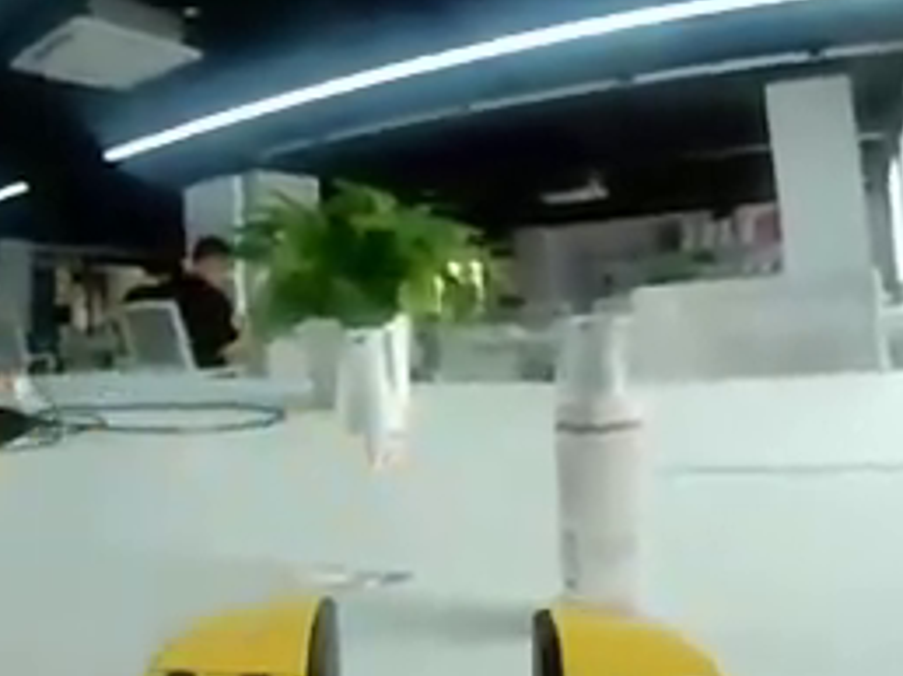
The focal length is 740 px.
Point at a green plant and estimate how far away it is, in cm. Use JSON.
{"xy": [355, 257], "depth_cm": 93.8}
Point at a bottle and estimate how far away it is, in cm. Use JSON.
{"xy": [596, 408], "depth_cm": 27.1}
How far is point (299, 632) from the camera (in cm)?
9.3
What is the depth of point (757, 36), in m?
4.19
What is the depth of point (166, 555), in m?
0.37
